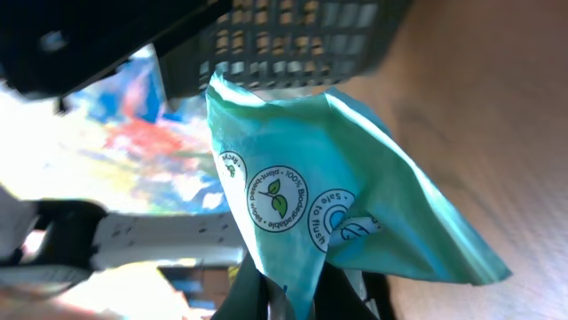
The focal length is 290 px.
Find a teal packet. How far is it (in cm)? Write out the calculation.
Position in the image: (335, 201)
Edge pixels: (256, 266), (396, 145)
Size in the image = √((396 - 256)² + (266 - 145)²) = 185 px
Actual size ≈ 5.1 cm
Distance = focal length × actual size / size in the image = 290 × 5.1 / 185 = 8.0 cm
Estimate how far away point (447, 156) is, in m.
0.266
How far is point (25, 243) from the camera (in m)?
0.344
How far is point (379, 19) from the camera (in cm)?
33.2
